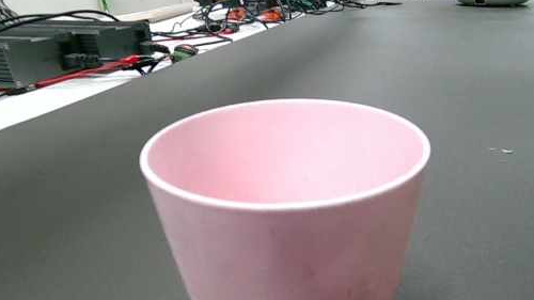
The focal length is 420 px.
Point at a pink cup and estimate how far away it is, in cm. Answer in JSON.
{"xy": [294, 248], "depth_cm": 8.5}
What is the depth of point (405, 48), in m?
0.689
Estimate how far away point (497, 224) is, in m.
0.220
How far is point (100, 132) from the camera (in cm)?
36.5
